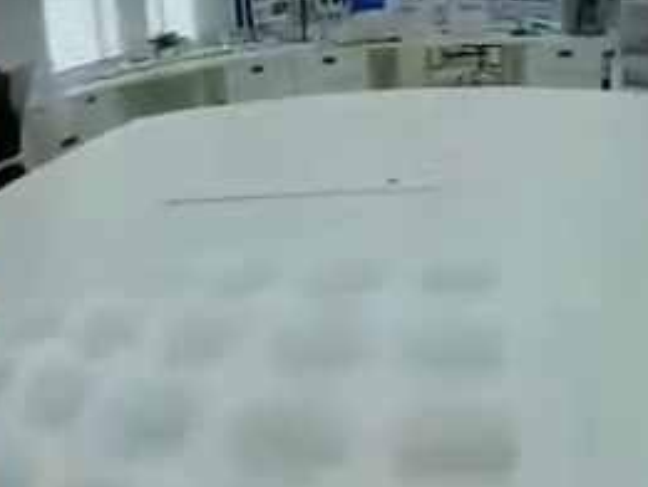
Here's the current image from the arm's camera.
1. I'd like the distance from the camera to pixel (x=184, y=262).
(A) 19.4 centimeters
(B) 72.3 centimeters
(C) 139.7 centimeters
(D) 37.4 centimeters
D
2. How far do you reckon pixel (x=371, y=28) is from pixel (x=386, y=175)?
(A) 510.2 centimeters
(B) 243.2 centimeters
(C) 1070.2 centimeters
B
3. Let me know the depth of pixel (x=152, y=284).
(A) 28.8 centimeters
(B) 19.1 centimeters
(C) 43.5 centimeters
A
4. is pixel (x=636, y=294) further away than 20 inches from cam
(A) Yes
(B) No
B
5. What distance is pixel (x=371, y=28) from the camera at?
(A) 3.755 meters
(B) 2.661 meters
B
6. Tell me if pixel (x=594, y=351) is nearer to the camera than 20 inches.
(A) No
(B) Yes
B
